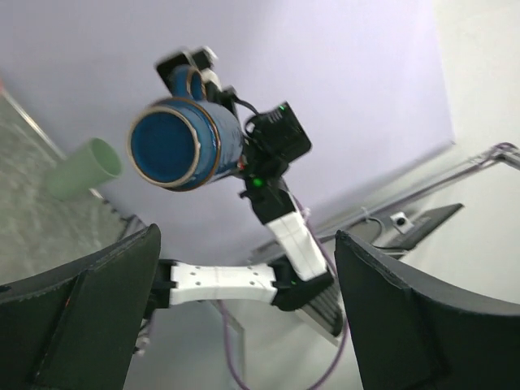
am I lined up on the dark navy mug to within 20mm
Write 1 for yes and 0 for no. 0
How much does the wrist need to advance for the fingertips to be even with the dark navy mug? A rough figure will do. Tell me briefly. 72mm or so.
